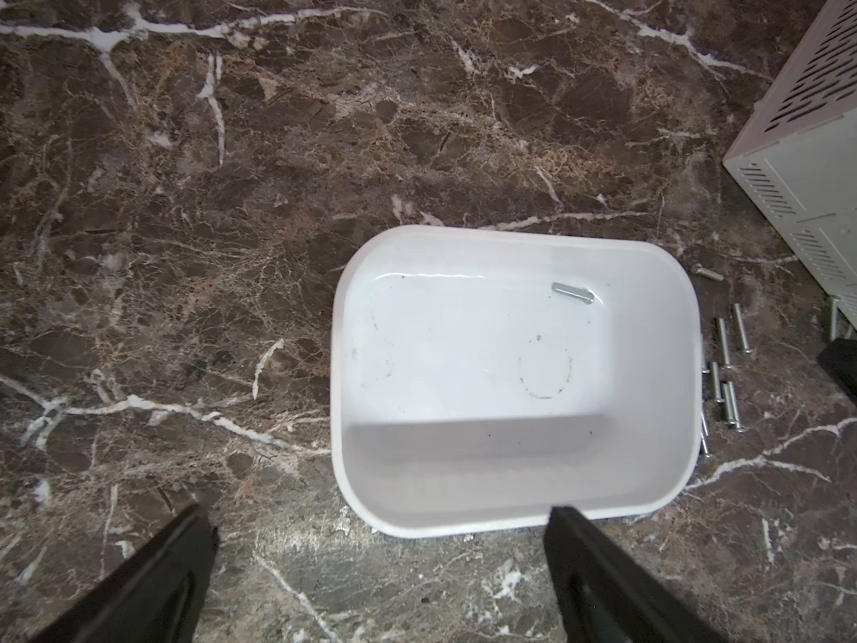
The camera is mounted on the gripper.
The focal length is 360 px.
How far do the fingertips need to slide left or right to match up with the screw at 736,309?
a: 326 millimeters left
b: 326 millimeters right

b

In the direction the gripper is pointing, how far off is the screw at 736,309?
a: 348 millimeters
b: 236 millimeters

b

